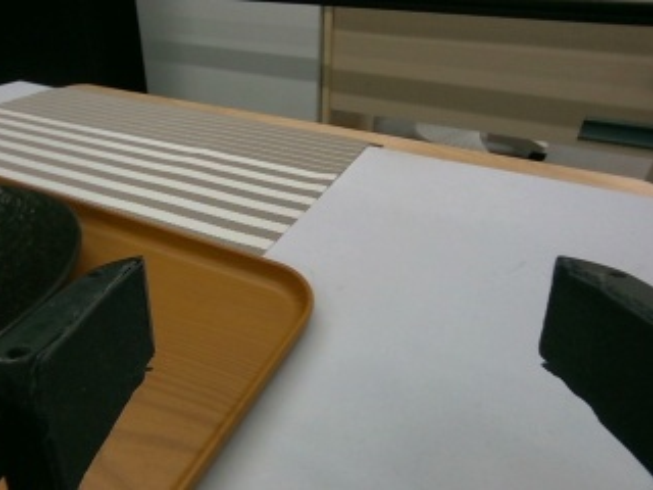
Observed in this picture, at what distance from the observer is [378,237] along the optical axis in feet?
1.00

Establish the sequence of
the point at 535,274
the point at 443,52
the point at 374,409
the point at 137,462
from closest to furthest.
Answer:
1. the point at 137,462
2. the point at 374,409
3. the point at 535,274
4. the point at 443,52

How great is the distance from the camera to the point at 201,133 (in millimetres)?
456

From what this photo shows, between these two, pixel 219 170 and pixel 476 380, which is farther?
pixel 219 170

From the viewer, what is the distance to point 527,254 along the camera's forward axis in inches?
11.61

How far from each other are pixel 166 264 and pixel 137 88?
1.50 meters

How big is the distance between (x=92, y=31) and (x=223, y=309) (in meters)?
1.45

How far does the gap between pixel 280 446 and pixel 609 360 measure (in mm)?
127

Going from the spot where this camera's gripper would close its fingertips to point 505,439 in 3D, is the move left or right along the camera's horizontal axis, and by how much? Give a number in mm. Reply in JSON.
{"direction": "right", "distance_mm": 68}

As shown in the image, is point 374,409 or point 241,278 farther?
point 241,278

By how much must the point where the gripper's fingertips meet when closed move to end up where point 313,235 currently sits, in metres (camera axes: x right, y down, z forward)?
(-0.013, -0.013, 0.188)

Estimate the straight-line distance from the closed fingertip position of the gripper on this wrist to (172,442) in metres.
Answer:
0.11

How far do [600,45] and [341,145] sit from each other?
3.561ft

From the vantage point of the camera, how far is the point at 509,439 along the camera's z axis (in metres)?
0.18

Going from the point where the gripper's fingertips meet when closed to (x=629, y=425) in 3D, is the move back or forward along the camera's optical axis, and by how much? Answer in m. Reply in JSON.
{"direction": "back", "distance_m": 0.035}

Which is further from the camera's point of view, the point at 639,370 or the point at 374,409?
the point at 374,409

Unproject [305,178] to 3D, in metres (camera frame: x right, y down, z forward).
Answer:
(-0.019, -0.056, 0.375)

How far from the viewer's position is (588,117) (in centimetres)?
126.7

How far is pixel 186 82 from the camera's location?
5.500 feet

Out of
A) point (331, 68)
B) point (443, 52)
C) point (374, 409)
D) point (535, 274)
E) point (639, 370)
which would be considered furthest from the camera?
point (331, 68)

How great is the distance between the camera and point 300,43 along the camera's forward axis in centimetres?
144.1

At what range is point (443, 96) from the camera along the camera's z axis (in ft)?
4.58

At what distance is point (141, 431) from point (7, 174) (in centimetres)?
30.2

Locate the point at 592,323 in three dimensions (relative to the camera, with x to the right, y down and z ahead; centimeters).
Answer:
(4.9, 1.5, 8.4)

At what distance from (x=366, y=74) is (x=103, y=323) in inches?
58.99

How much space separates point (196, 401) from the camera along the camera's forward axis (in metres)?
0.18

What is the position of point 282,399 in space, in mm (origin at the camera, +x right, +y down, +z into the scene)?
(-19, 66, 190)
